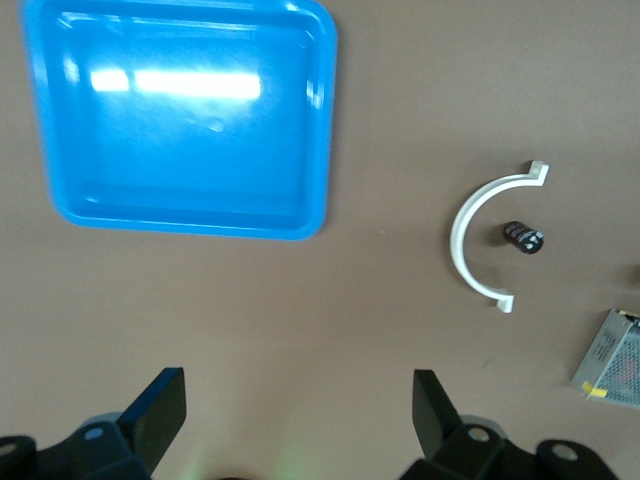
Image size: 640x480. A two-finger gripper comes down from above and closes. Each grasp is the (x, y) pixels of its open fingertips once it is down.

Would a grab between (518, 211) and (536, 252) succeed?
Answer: Yes

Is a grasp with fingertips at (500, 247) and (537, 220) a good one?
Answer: Yes

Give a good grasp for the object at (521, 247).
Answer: [[507, 251], [533, 219]]

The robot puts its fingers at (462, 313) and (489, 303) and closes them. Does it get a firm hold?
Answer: No

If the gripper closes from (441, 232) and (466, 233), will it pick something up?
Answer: Yes

